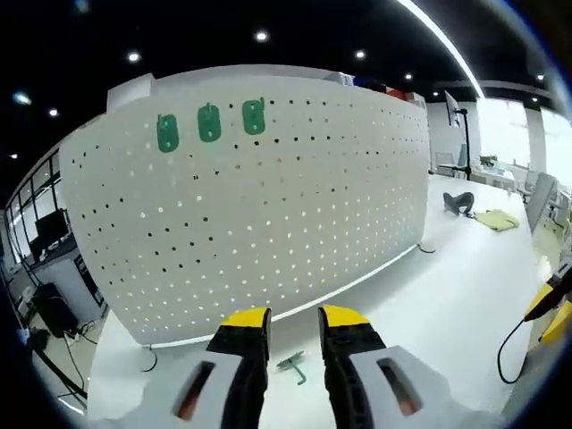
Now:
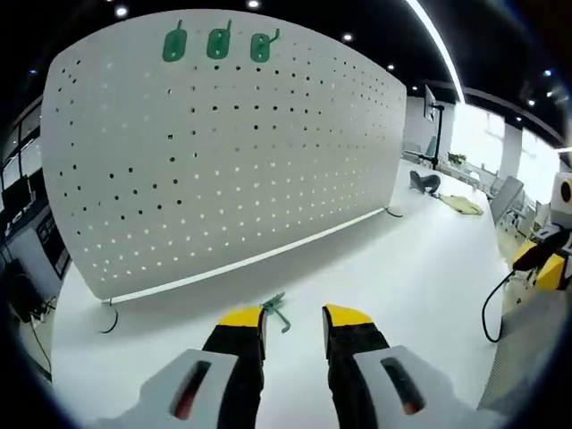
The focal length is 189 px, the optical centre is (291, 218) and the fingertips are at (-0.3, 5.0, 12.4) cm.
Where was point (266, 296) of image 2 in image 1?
[287, 353]
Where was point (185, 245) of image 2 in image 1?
[209, 297]
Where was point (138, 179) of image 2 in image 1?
[157, 242]
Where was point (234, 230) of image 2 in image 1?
[255, 283]
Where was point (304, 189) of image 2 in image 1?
[323, 239]
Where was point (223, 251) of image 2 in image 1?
[246, 301]
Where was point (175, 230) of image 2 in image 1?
[198, 284]
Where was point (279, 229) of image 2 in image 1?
[301, 278]
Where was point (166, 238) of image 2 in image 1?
[191, 291]
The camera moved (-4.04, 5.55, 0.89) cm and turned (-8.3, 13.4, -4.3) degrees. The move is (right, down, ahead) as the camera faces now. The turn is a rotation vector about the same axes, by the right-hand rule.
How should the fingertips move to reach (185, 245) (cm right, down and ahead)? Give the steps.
Match in image 1: (209, 297)
Lens distortion: too large to triangulate
Estimated depth ≈ 22.1 cm
Right of the camera ≈ -14.0 cm
Down from the camera ≈ 3.5 cm
From the fingertips = (right, down, depth) - fingertips = (-14.0, 3.5, 22.1) - (-0.3, 5.0, 12.4) = (-13.7, -1.5, 9.7) cm
Between the fingers? no
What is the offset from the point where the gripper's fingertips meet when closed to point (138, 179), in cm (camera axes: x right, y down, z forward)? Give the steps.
Match in image 1: (157, 242)
Lens distortion: too large to triangulate
Estimated depth ≈ 15.3 cm
Right of the camera ≈ -16.7 cm
Down from the camera ≈ -4.3 cm
From the fingertips = (right, down, depth) - fingertips = (-16.7, -4.3, 15.3) - (-0.3, 5.0, 12.4) = (-16.4, -9.3, 2.9) cm
Between the fingers? no
